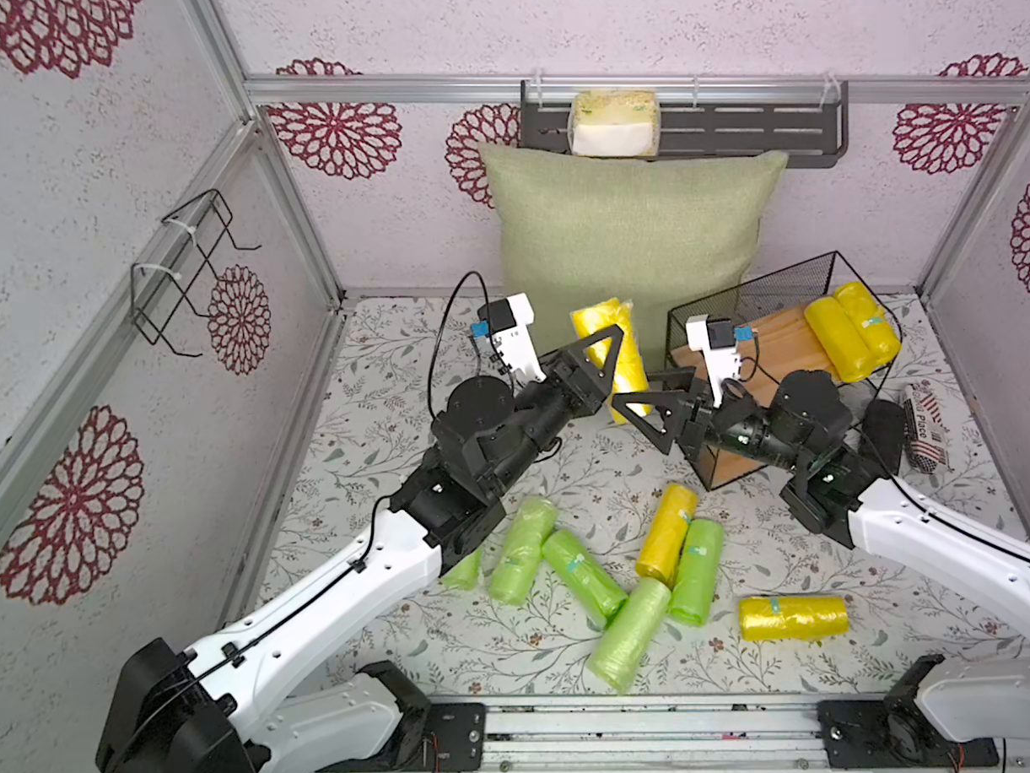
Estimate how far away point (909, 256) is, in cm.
122.8
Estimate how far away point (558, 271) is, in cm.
90.8
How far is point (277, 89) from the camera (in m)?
0.944
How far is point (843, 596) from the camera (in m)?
0.867
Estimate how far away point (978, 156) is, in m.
1.060
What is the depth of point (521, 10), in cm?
87.6
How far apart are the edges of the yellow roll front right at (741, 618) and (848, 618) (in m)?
0.136
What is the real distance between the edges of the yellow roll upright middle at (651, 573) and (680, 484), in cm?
13.5
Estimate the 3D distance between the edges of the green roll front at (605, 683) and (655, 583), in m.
0.138
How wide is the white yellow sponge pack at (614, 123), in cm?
13.0
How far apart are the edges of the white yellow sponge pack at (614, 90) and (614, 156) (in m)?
0.097
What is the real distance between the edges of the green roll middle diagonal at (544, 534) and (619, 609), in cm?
14.4
